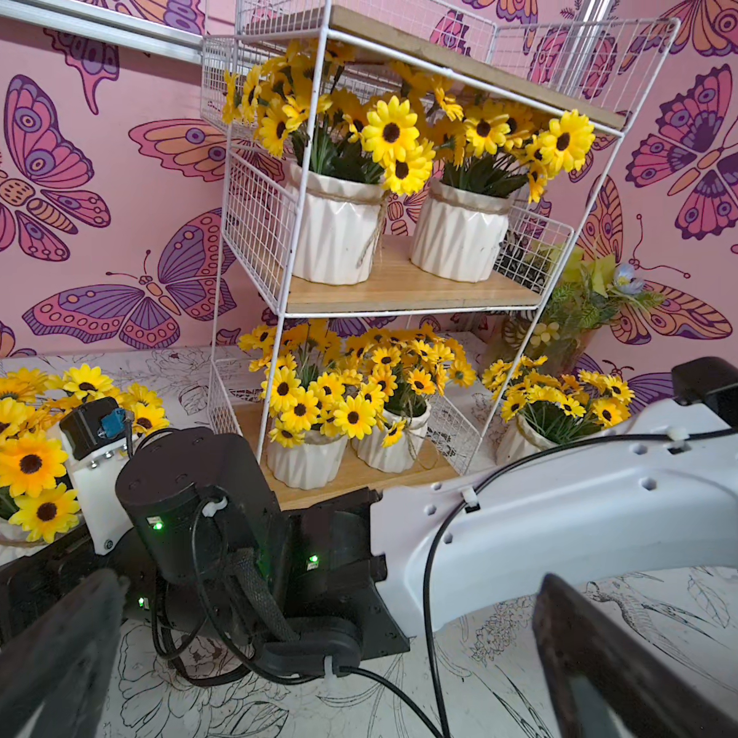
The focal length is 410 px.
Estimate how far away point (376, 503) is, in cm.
26.9
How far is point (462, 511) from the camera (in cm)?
23.6
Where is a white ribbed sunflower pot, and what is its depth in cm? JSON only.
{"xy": [460, 234], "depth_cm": 41.0}
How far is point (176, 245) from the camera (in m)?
0.653
